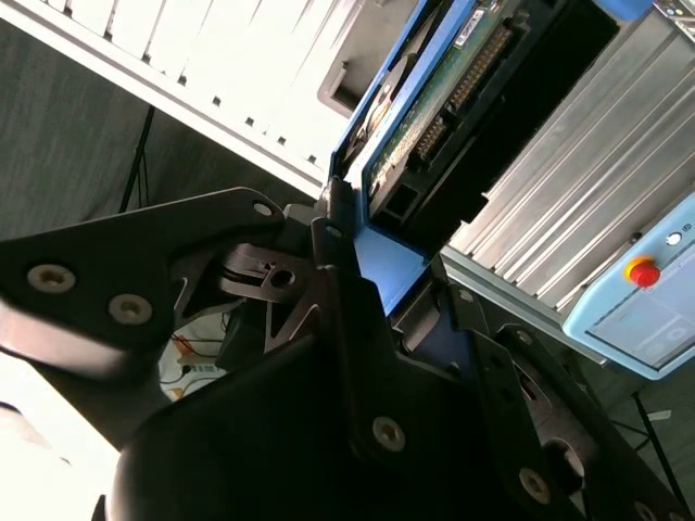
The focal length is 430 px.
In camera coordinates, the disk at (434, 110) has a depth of 4.6 inches.
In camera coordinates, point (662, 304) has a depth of 21.6 inches.
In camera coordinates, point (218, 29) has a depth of 16.6 inches.
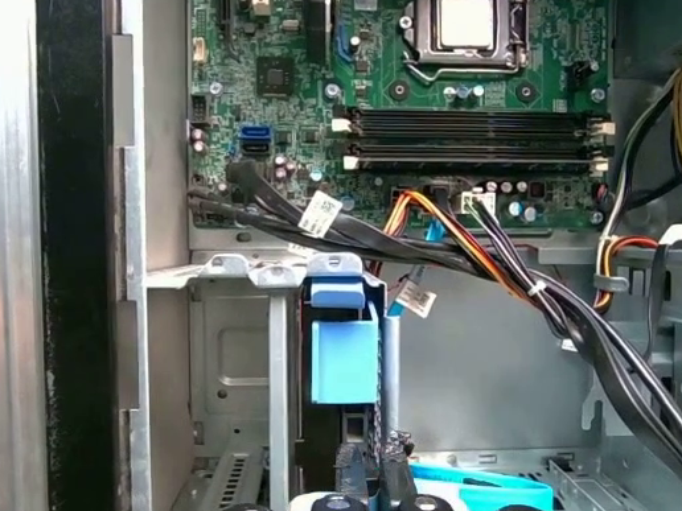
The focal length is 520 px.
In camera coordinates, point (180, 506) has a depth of 10.2 inches.
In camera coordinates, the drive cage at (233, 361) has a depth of 12.4 inches.
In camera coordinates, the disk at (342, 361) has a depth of 6.5 inches.
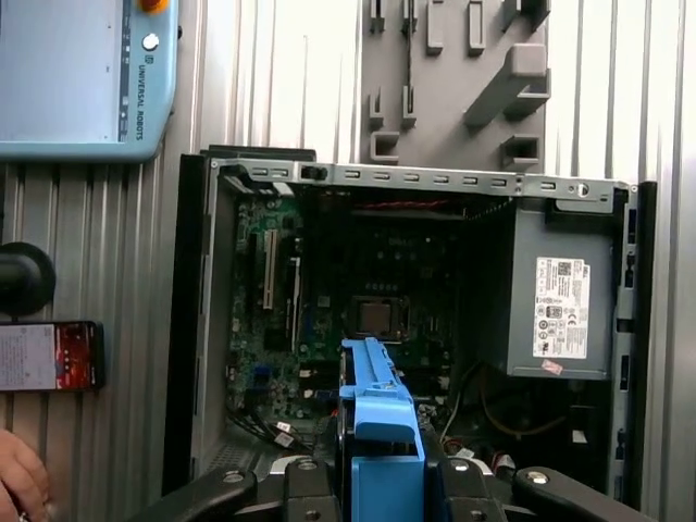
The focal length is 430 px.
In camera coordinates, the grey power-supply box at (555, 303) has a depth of 13.1 inches.
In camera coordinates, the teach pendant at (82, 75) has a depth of 18.1 inches.
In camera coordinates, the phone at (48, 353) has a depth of 18.7 inches.
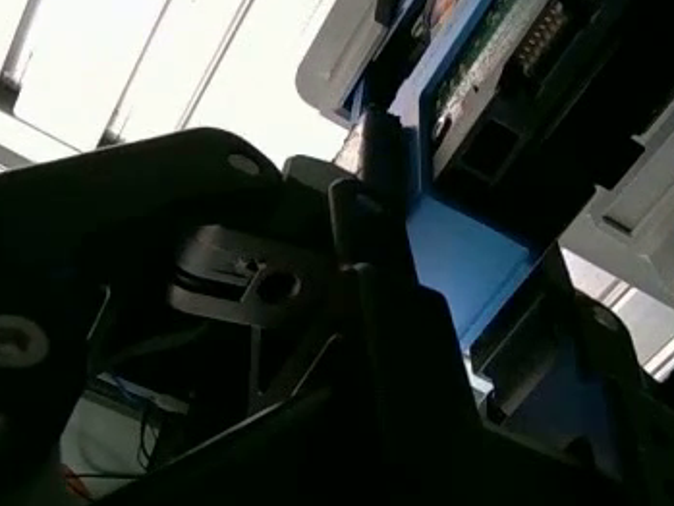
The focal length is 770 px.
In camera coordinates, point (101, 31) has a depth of 10.4 inches.
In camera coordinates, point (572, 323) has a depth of 4.5 inches.
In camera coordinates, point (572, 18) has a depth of 4.0 inches.
